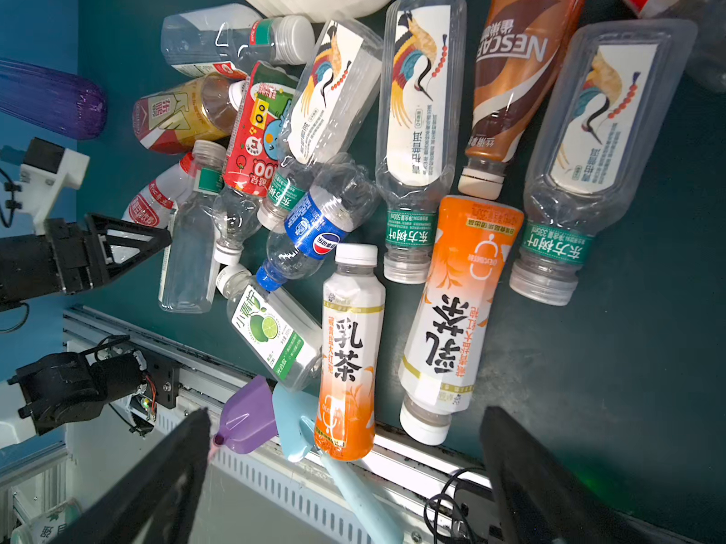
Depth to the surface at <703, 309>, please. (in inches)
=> 8.7in
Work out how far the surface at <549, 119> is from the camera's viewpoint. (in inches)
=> 7.9in
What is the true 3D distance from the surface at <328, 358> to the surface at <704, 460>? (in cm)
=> 26.7cm
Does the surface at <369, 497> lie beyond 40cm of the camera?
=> no
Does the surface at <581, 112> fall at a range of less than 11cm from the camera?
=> no
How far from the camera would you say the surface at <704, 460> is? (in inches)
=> 9.0in
